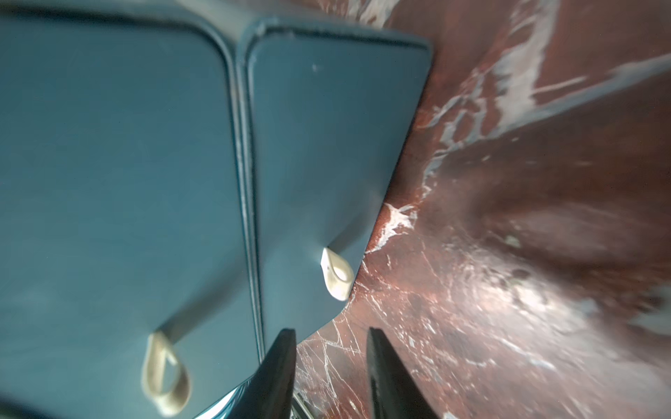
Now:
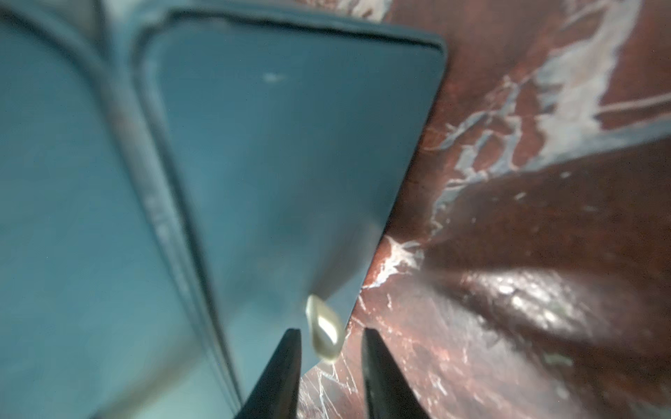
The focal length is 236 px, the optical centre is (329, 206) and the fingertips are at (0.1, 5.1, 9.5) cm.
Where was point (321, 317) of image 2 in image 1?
[334, 266]
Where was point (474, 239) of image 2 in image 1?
[454, 196]
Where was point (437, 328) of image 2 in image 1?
[427, 276]
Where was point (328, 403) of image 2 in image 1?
[332, 371]
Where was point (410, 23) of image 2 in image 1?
[406, 29]
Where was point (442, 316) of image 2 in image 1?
[431, 265]
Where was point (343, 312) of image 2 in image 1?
[352, 262]
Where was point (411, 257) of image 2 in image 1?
[406, 219]
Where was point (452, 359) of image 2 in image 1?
[439, 301]
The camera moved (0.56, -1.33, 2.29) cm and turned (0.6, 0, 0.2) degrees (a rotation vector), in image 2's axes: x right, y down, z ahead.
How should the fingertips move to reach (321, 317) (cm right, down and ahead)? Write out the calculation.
Match in image 1: (334, 266)
Lens distortion: small
Corrected for the turn = (334, 266) rotated by (-0.6, 0, -0.2) degrees = (334, 269)
Disparity in y = 269 − 317 = -48 px
Pixels from centre = 269 − 206 = 63 px
Depth = (focal length × move down − pixels from centre × move ahead) / disparity = (236 × (-1.33) − 63 × 2.29) / (-48) = (-313.88 − 144.27) / (-48) = -458.15 / (-48) = 9.5 cm
Right of the camera ≈ -0.3 cm
Down from the camera ≈ 4.2 cm
Offset = (right, down, depth) − fingertips = (-0.3, 4.2, 9.5) − (0.1, 5.1, 9.5) = (-0.4, -0.9, 0.0) cm
Between the fingers? yes
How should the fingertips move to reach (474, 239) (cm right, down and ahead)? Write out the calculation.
Match in image 1: (454, 196)
Lens distortion: small
Corrected for the turn = (454, 196) rotated by (-0.6, 0, -0.2) degrees = (454, 198)
Disparity in y = 198 − 239 = -41 px
Pixels from centre = 198 − 206 = -8 px
Depth = (focal length × move down − pixels from centre × move ahead) / disparity = (236 × (-1.33) − (-8) × 2.29) / (-41) = (-313.88 − (-18.32)) / (-41) = -295.56 / (-41) = 7.2 cm
Right of the camera = (x − centre x) × depth / focal length = (474 − 329) × 7.2 / 236 = 4.4 cm
Down from the camera = (y − centre y) × depth / focal length = (239 − 206) × 7.2 / 236 = 1.0 cm
Offset = (right, down, depth) − fingertips = (4.4, 1.0, 7.2) − (0.1, 5.1, 9.5) = (4.3, -4.1, -2.3) cm
Between the fingers? no
